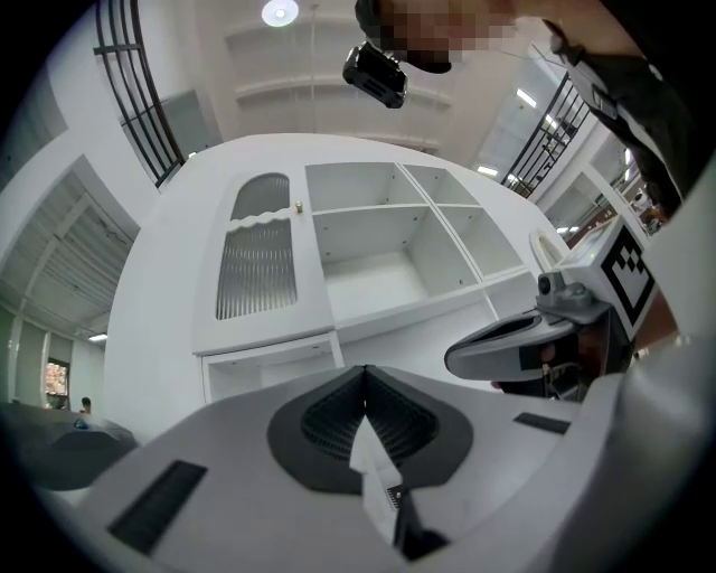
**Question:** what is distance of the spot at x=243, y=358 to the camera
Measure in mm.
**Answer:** Roughly 269 millimeters from the viewpoint.

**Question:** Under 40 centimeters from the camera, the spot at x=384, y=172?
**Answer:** no

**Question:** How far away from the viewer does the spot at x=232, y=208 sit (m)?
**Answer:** It's 0.410 meters away.

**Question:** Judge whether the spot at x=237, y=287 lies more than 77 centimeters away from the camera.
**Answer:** no

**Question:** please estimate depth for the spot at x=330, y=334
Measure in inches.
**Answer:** It's 12.1 inches away.

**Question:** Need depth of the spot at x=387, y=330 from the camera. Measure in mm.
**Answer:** Looks like 540 millimeters.

